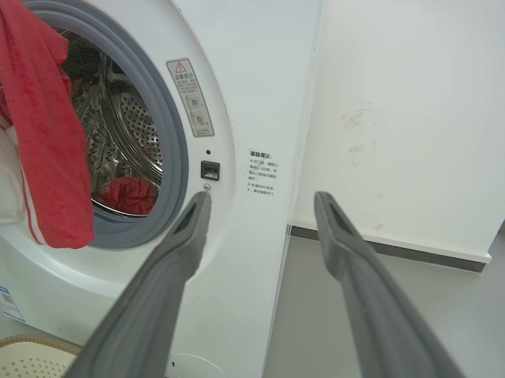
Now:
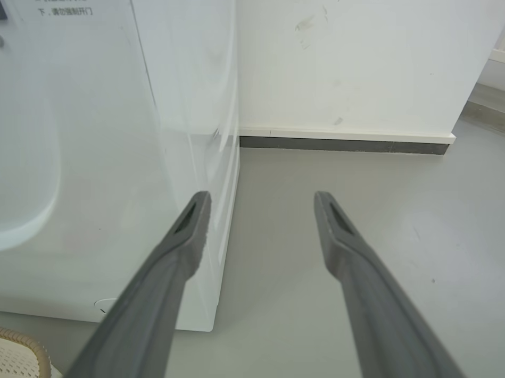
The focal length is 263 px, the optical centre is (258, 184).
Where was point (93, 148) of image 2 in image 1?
[240, 250]
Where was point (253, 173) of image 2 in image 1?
[298, 261]
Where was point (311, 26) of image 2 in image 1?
[362, 152]
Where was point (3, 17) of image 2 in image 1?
[217, 179]
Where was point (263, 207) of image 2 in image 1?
[306, 296]
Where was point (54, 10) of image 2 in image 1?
[254, 190]
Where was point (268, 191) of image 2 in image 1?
[311, 281]
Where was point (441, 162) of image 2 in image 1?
[479, 280]
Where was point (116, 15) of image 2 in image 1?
[284, 197]
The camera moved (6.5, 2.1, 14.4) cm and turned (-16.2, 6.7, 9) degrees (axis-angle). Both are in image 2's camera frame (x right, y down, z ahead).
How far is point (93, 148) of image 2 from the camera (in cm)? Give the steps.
Match in image 1: (240, 250)
Lens distortion: small
With the camera's turn undone = (240, 250) rotated by (16.2, -6.7, -9) degrees = (214, 179)
Disparity in x = 214 − 93 = 121 px
Pixels from centre = 214 − 258 = -44 px
Depth = (focal length × move right − pixels from centre × move ahead) ÷ disparity = (263 × 6.5 − (-44) × 14.4) ÷ 121 = (1709.5 − (-633.6)) ÷ 121 = 2343.1 ÷ 121 = 19.4 cm
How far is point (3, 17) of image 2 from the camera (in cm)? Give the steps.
Match in image 1: (217, 179)
Lens distortion: too large to triangulate
Estimated depth ≈ 15.1 cm
